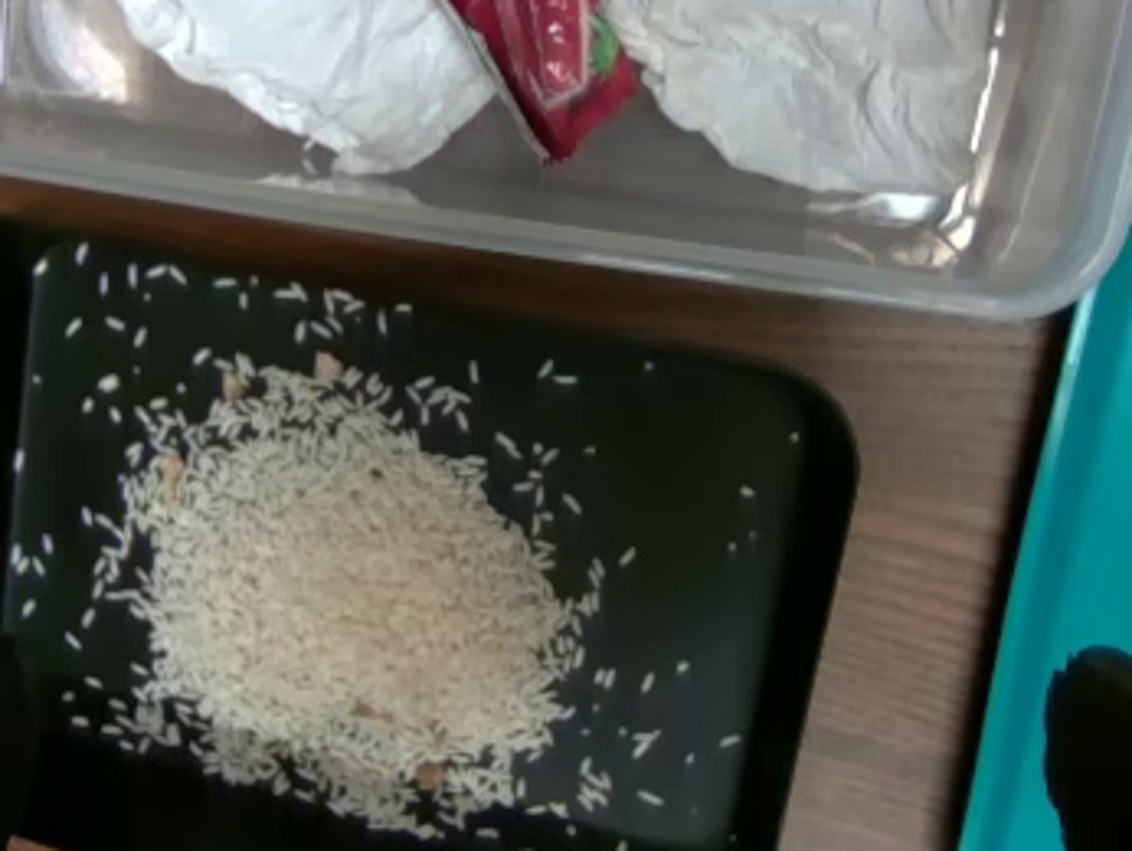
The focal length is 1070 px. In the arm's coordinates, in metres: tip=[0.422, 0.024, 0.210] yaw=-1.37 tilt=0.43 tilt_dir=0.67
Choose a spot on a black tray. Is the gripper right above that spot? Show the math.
Black tray: pixel (698, 427)
Spot straight below the gripper: (690, 377)
Error right in the picture ≈ 0.003 m
Error up in the picture ≈ -0.015 m
Picture right, in the arm's axes = (cos(yaw), sin(yaw)) = (cos(-1.37), sin(-1.37)) = (0.199, -0.980)
Picture up, in the arm's axes = (-sin(yaw), cos(yaw)) = (0.980, 0.199)
Move = error right · picture right + error up · picture up = 0.003 · (0.199, -0.980) + (-0.015) · (0.980, 0.199) = (-0.014, -0.006) m
Target = tip + move = (0.422, 0.024) + (-0.014, -0.006) = (0.408, 0.018) m
Distance to move = √((-0.014)² + (-0.006)²) = 0.015 m
Lined up (within 0.02 m)? 0.015 < 0.02, so yes
